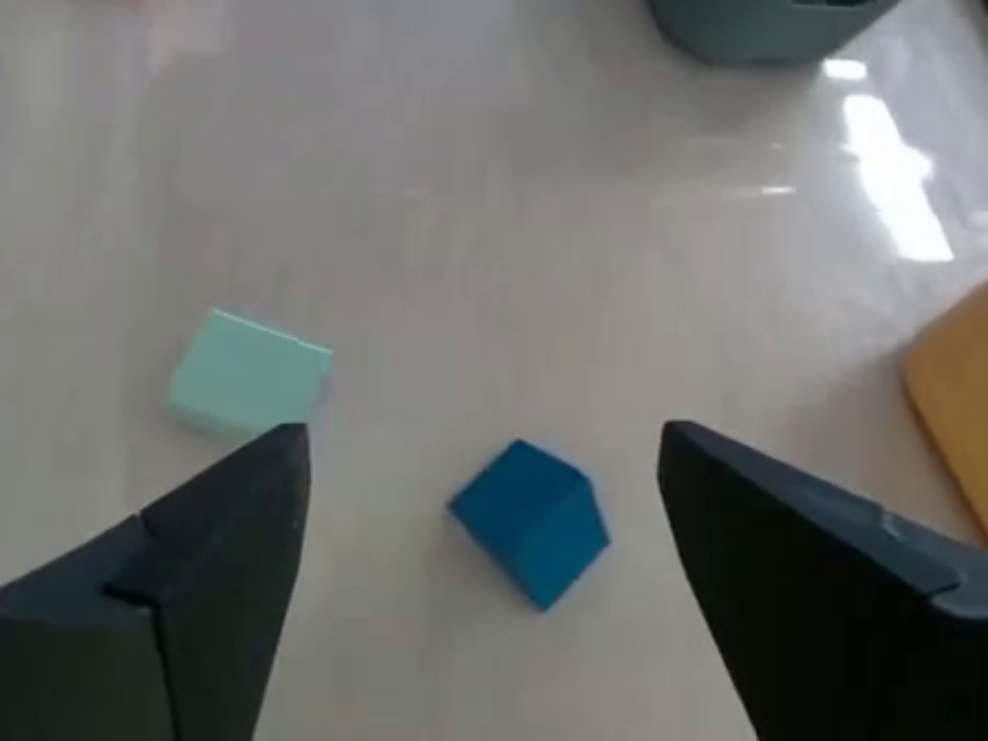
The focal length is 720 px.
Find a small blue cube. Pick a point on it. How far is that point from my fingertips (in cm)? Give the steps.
Where the fingertips would meet: at (505, 460), depth: about 10.9 cm
Small blue cube: at (528, 523), depth: about 19.5 cm
Forward = object depth - fingertip depth = 19.5 - 10.9 = 8.6 cm
Right of the fingertips: about 1.5 cm
Down from the fingertips: about 3.2 cm
Straight-line distance = sqrt(forward^2 + right^2 + down^2) = sqrt(8.6^2 + 1.5^2 + 3.2^2) = 9.3 cm
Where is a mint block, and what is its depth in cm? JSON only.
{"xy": [245, 373], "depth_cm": 19.5}
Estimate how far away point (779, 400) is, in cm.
23.6
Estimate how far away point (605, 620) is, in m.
0.20
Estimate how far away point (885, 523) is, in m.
0.07
